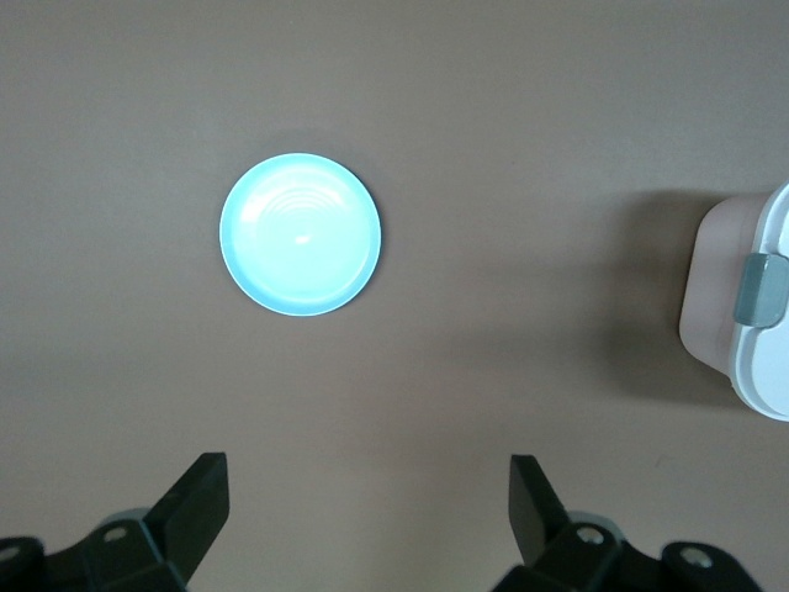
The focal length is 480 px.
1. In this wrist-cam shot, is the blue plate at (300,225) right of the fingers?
No.
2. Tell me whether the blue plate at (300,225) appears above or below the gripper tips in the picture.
Above.
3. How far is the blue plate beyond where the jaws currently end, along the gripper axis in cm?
40.4cm.
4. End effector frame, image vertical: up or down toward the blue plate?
Up.
